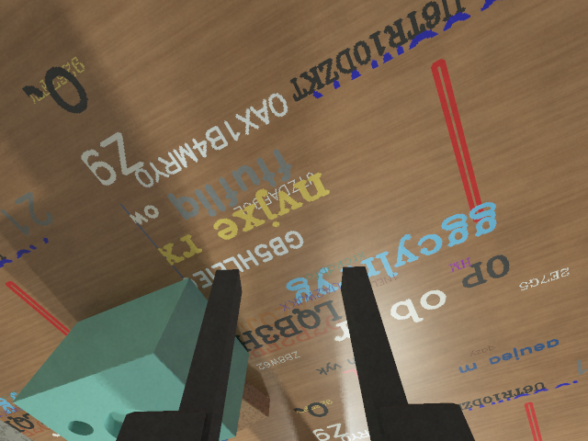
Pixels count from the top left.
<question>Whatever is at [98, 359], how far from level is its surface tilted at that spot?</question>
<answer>90°</answer>
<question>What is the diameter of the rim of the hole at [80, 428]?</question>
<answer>2.0 cm</answer>
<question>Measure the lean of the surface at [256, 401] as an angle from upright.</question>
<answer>1°</answer>
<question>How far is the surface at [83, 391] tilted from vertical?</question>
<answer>90°</answer>
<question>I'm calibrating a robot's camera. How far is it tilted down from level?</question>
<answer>62°</answer>
